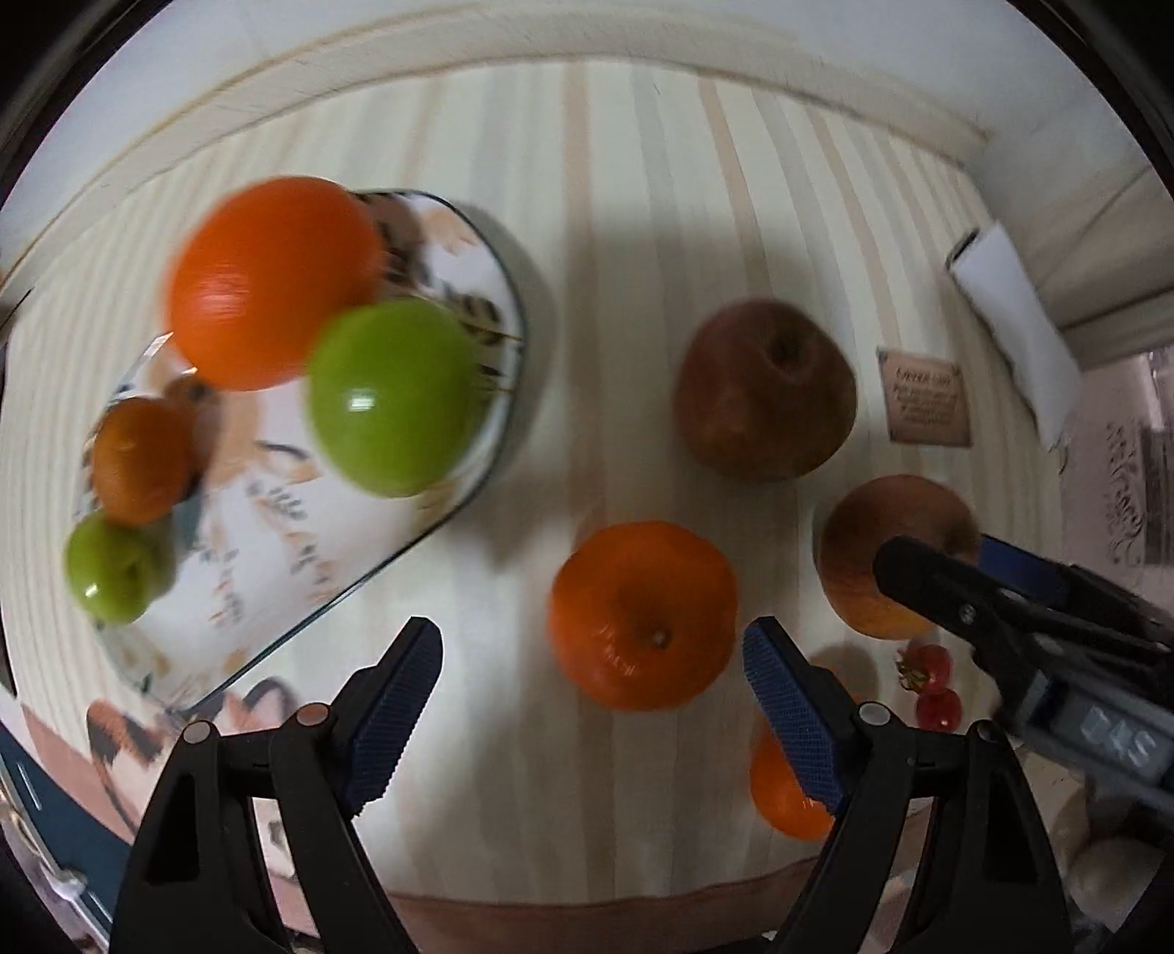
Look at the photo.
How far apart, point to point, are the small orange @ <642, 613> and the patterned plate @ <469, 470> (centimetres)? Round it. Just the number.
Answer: 7
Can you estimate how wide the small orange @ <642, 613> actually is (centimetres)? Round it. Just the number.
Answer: 6
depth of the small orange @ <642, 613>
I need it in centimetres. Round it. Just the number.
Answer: 12
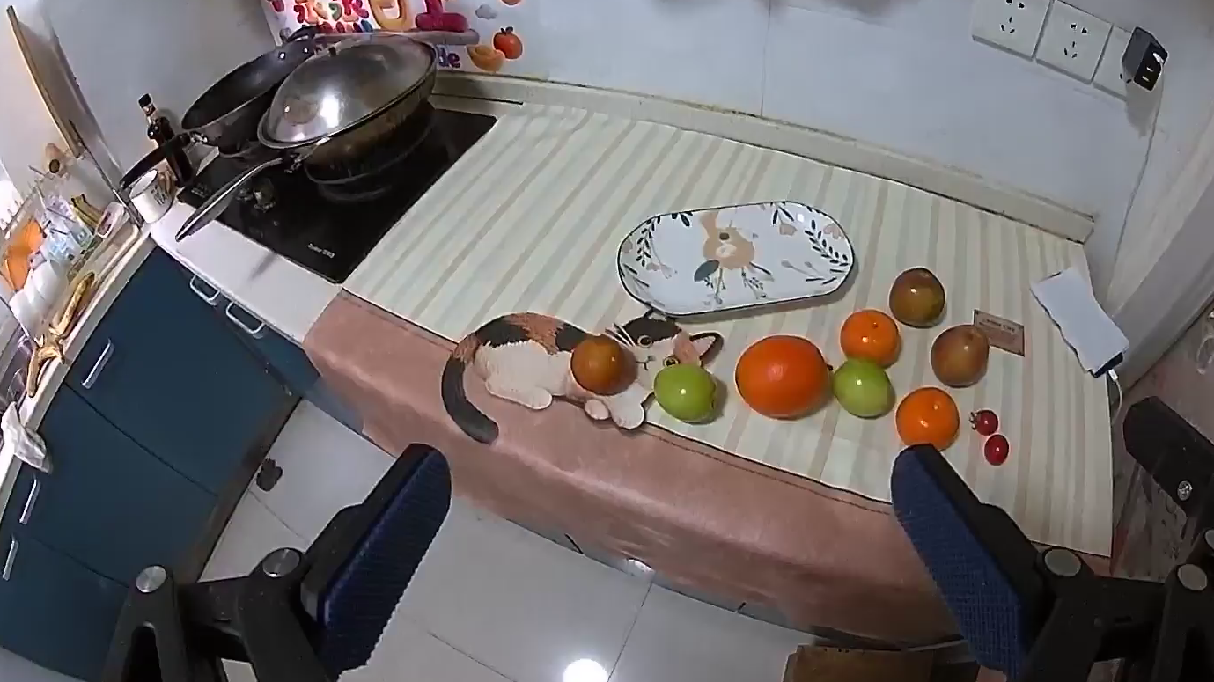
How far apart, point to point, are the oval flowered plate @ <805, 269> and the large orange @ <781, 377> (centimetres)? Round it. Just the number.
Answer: 19
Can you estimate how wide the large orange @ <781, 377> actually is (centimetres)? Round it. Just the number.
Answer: 9
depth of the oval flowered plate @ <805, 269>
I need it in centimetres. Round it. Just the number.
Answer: 63
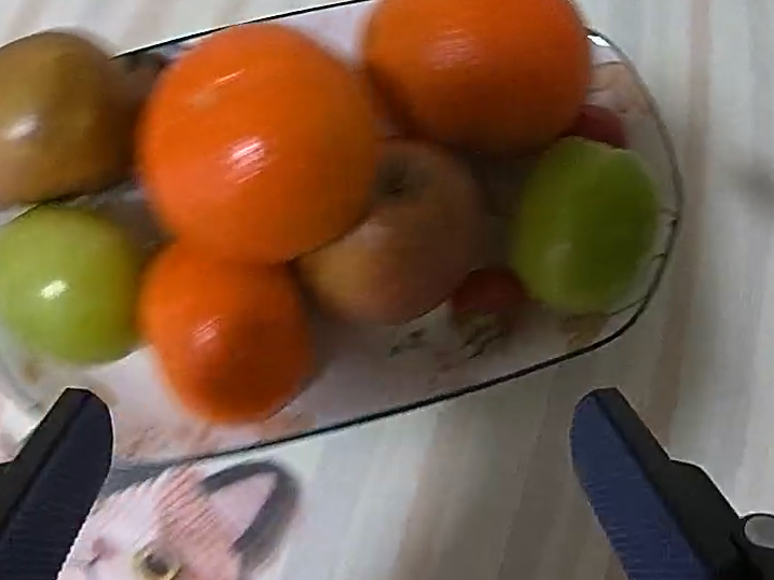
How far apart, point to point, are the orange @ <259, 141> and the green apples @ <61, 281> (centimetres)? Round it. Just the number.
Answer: 9
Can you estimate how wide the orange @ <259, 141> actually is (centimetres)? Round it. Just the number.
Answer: 6
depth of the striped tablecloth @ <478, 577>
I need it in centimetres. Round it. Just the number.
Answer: 22
